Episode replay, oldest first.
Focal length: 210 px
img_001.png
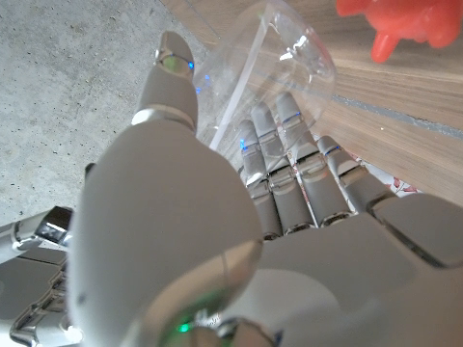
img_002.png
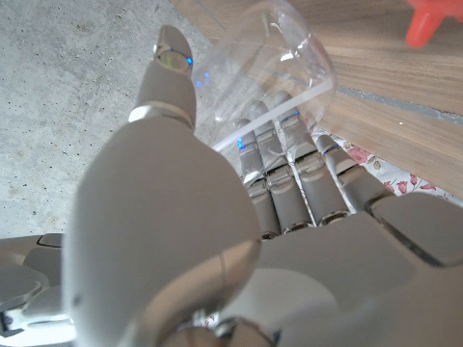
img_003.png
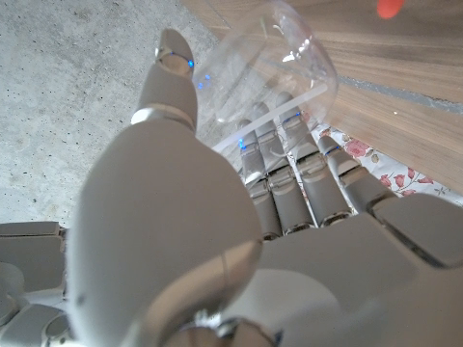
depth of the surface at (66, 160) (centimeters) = 73.3
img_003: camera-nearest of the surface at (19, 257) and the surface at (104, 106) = surface at (19, 257)
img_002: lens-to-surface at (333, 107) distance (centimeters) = 40.7
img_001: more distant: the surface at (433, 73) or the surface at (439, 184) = surface at (439, 184)
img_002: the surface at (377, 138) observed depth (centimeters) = 37.9
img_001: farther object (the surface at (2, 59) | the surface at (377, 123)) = surface at (2, 59)
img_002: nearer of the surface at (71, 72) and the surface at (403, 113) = surface at (403, 113)
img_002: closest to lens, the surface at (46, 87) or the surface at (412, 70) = surface at (412, 70)
